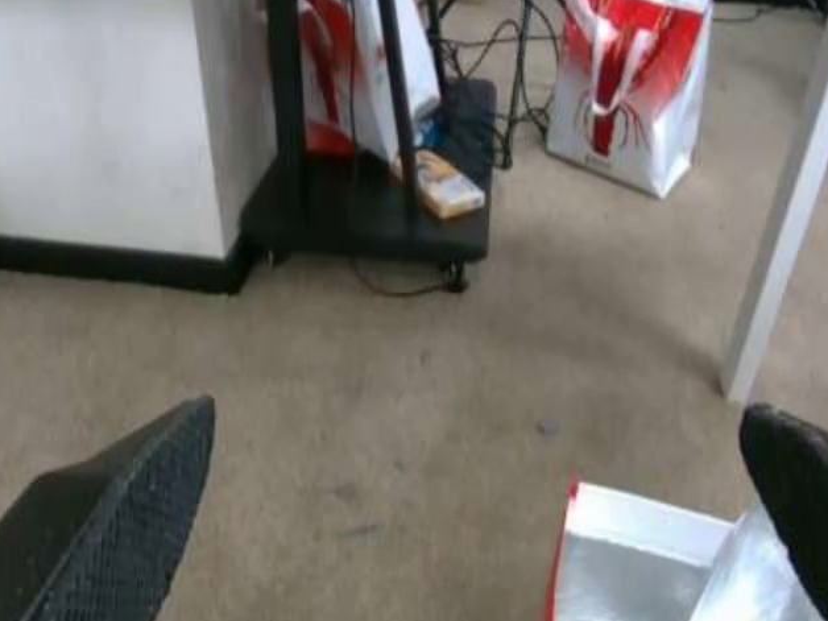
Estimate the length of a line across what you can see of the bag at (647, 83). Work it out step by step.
True size ≈ 29.9 cm
Edge pixels: (558, 70), (701, 91)
Size in pixels = √((701 - 558)² + (91 - 70)²) = 145 px
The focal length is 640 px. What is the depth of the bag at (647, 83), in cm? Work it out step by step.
Distance from the camera = focal length · true size / size in pixels = 640 · 29.9 / 145 = 132.0 cm
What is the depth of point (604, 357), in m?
0.994
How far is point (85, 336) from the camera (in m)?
0.978
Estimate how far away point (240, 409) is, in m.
0.883
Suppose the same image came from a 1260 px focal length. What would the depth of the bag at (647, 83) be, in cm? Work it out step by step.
Distance from the camera = focal length · true size / size in pixels = 1260 · 29.9 / 145 = 259.8 cm
